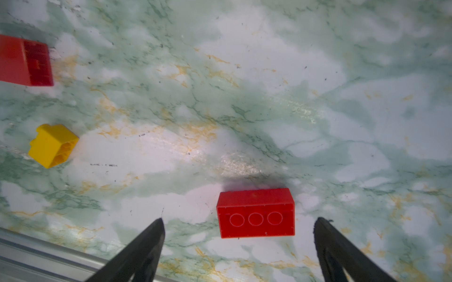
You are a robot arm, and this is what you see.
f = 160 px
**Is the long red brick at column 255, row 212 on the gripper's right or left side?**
The answer is right.

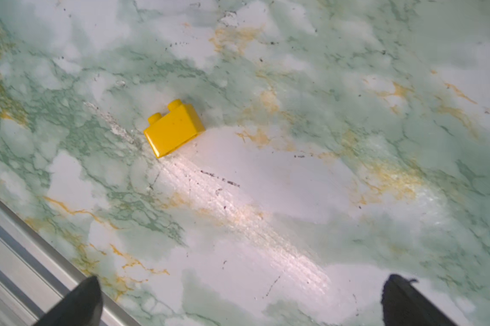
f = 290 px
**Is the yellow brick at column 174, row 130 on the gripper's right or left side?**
The answer is left.

